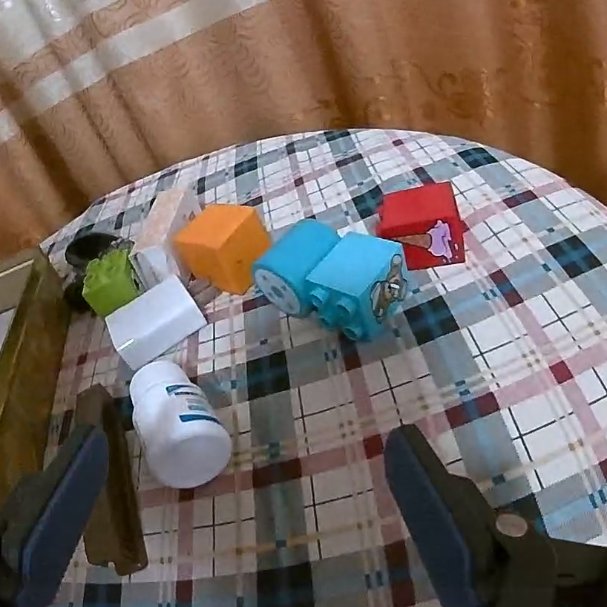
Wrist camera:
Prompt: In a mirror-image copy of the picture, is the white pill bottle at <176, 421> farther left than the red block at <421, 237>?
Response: no

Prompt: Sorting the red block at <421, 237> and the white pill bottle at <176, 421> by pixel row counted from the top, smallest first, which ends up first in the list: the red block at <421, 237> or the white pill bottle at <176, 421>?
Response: the red block

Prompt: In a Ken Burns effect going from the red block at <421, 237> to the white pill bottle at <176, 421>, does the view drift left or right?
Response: left

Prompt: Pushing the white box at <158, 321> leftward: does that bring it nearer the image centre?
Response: no

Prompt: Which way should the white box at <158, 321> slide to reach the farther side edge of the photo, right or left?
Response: right

